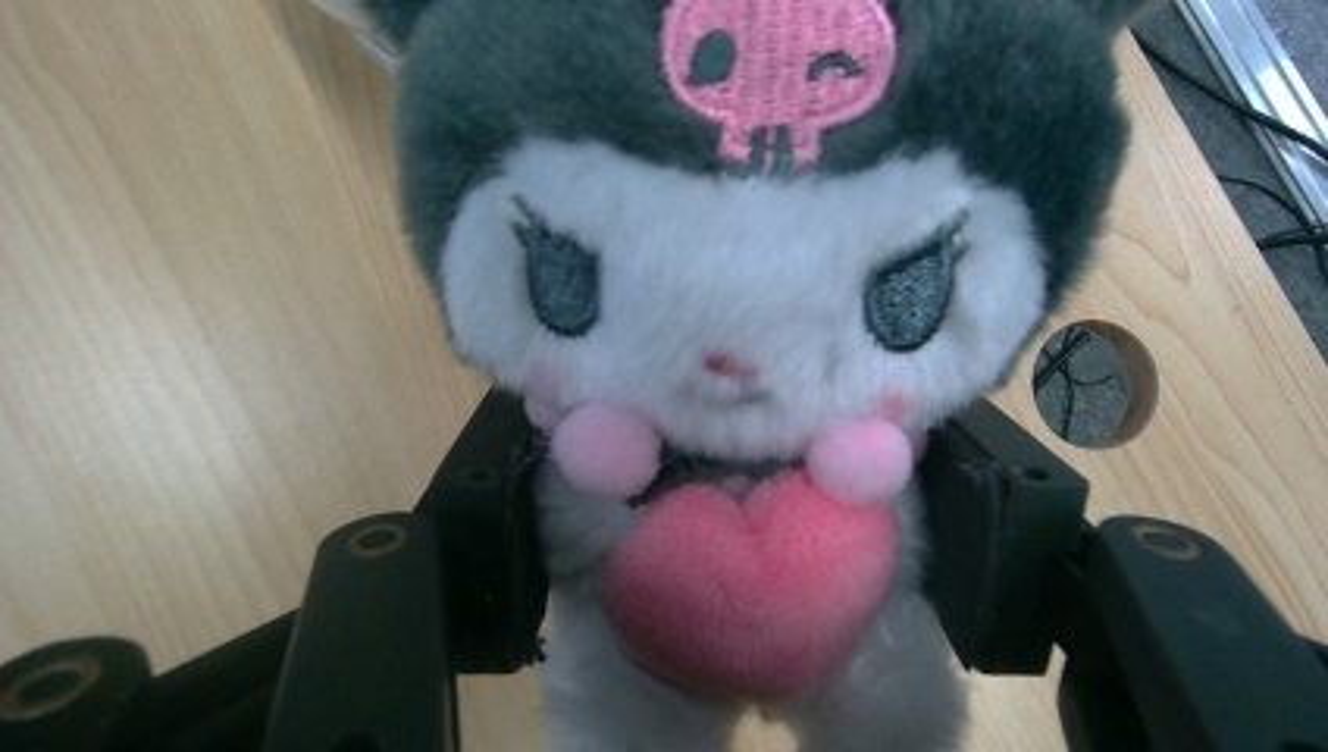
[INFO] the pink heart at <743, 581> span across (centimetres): 3
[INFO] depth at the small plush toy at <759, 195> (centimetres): 6
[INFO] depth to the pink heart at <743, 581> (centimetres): 7
